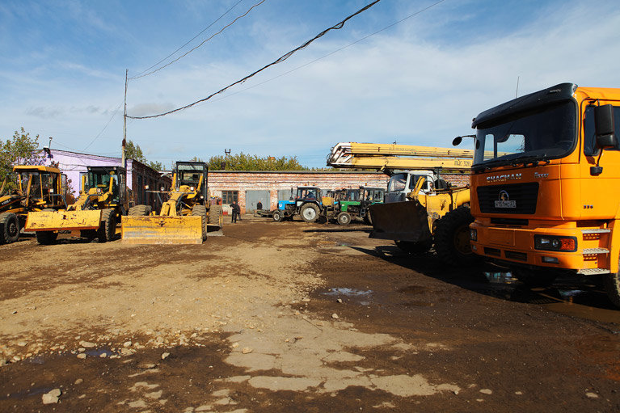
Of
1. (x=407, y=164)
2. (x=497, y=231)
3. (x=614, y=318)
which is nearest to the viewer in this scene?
(x=614, y=318)

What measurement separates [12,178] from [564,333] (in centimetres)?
2808

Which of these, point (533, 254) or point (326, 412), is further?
point (533, 254)

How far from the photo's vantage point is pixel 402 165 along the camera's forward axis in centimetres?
1204

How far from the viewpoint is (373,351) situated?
359 cm

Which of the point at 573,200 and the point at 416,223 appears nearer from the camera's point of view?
the point at 573,200

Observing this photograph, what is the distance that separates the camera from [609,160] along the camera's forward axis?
4.62m

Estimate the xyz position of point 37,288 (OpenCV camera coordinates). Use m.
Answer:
(-4.40, 1.32, 5.84)

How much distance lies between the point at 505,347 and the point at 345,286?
2967 millimetres

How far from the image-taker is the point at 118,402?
2.65 meters

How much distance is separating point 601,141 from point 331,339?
408cm

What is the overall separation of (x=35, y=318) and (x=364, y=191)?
721 inches

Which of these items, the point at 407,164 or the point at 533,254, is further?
the point at 407,164

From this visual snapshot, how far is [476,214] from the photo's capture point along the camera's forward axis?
6141 mm

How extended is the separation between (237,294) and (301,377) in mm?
2674

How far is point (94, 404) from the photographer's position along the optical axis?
2617mm

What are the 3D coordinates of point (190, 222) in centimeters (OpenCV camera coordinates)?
(-384, 52, 1159)

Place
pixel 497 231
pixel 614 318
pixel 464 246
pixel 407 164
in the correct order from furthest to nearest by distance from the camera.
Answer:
1. pixel 407 164
2. pixel 464 246
3. pixel 497 231
4. pixel 614 318

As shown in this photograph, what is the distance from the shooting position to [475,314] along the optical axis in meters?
4.73

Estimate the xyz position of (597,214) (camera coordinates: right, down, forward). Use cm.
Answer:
(363, 10, 455)

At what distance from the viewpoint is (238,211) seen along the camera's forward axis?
81.4 ft

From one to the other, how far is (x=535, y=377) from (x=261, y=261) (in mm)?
6152

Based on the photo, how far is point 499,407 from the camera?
2594mm
